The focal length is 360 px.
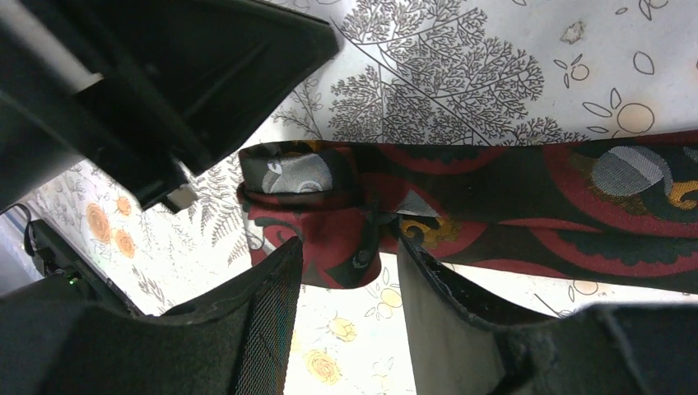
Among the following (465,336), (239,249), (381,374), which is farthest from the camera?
(239,249)

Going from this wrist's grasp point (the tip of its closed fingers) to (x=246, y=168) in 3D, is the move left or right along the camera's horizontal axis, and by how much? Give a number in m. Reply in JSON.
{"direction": "left", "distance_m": 0.046}

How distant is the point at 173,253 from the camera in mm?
284

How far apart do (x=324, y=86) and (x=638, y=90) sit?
127 mm

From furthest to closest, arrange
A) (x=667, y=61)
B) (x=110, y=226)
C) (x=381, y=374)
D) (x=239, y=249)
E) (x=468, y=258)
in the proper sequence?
(x=110, y=226), (x=239, y=249), (x=381, y=374), (x=468, y=258), (x=667, y=61)

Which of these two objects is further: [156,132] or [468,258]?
[468,258]

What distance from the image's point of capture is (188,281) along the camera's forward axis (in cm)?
28.4

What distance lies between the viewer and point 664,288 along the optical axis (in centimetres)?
12.6

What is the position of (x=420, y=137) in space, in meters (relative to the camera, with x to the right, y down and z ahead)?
(0.031, -0.029, 0.161)

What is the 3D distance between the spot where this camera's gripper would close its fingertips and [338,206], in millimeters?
17

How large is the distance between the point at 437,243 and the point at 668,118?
0.307 feet

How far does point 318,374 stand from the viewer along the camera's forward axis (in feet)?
0.782

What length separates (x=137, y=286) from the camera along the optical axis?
328mm

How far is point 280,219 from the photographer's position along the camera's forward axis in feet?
0.493

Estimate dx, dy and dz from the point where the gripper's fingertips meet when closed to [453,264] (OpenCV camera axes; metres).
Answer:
(0.049, 0.012, 0.021)

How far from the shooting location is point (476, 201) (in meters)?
0.143

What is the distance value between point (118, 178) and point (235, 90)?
0.055 m

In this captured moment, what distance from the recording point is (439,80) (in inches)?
5.93

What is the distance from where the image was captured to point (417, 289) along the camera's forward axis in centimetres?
10.5

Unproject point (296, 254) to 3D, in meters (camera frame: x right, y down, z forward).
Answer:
(-0.020, 0.019, 0.131)

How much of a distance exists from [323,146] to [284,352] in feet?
0.318

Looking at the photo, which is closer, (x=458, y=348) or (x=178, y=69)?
(x=458, y=348)

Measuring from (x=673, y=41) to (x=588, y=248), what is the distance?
0.073 meters

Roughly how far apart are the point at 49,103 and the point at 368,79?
11.8 centimetres

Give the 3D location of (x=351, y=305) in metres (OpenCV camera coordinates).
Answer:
(0.000, 0.061, 0.208)

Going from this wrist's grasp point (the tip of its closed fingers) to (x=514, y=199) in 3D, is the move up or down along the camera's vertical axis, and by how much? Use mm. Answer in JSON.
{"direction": "up", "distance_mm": 19}
